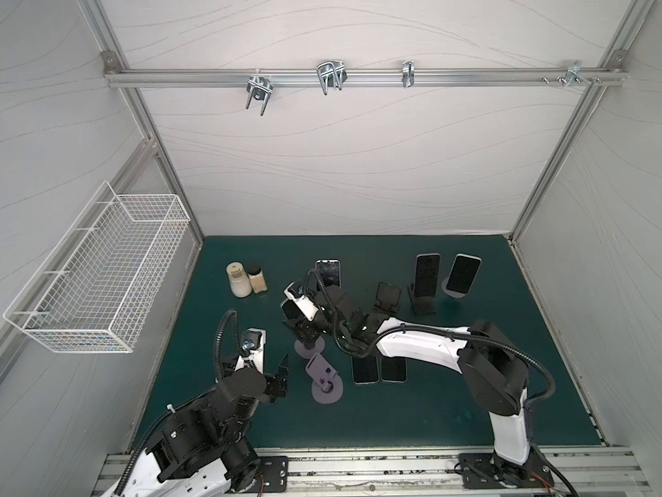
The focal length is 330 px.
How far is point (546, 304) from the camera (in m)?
1.115
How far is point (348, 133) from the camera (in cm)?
94.0
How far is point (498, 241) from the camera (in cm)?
125.6
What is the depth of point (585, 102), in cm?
88.6
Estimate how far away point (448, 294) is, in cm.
108.1
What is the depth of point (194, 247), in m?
1.247
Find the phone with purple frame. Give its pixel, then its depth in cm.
(424, 262), 97.4 cm
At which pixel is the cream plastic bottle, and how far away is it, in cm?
(241, 287), 105.3 cm
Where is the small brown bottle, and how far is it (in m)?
(256, 274), 1.015 m
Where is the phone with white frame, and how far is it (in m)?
(463, 273), 0.964 m
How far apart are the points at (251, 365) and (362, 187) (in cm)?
73.6
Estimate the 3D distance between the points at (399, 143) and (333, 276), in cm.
43.6
